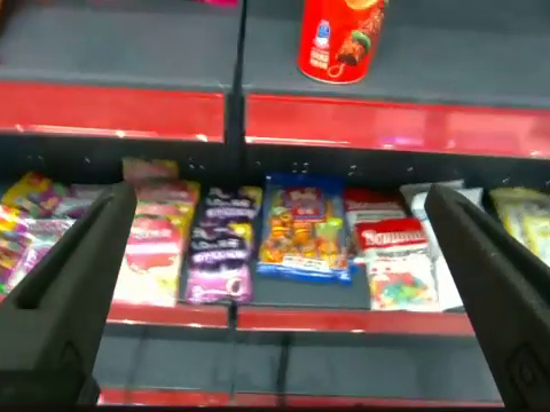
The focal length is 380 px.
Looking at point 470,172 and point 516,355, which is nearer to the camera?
point 516,355

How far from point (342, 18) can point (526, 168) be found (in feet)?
2.361

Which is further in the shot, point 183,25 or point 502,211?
point 502,211

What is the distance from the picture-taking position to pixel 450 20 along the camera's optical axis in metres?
0.432

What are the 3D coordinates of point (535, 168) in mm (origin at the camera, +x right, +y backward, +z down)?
(551, -820, -78)

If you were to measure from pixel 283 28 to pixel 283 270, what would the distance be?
387mm

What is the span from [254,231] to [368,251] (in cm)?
21.0

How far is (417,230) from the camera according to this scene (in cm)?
70.2

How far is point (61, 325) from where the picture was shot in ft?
0.237

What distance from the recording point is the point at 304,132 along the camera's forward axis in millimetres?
323

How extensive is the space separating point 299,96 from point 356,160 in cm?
48.6

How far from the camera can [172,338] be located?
95.7cm

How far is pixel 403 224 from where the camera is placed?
712 mm

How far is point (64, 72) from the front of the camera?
299 millimetres

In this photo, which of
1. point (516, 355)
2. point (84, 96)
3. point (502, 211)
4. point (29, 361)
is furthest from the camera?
point (502, 211)

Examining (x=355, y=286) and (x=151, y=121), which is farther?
(x=355, y=286)

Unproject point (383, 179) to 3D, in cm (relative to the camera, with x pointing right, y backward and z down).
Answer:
(23.2, -81.9, -5.7)

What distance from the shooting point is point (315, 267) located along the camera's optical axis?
2.120ft

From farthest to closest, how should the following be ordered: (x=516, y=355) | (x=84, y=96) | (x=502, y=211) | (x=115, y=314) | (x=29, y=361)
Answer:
(x=502, y=211) → (x=115, y=314) → (x=84, y=96) → (x=516, y=355) → (x=29, y=361)

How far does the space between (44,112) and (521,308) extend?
35.0 cm

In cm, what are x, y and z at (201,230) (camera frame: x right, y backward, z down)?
(-13.9, -69.8, 4.7)

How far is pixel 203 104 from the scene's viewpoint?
30.7cm

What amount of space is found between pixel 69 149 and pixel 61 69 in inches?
18.91
